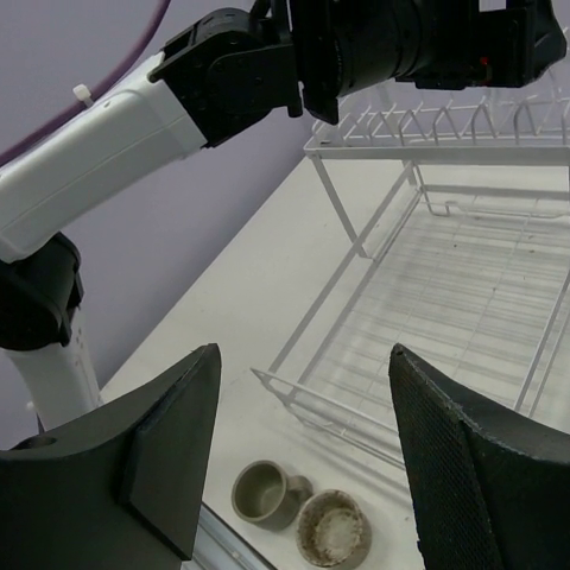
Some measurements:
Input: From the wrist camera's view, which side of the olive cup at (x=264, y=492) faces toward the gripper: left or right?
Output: right
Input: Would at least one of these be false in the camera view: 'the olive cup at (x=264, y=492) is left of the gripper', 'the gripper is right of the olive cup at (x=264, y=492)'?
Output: no
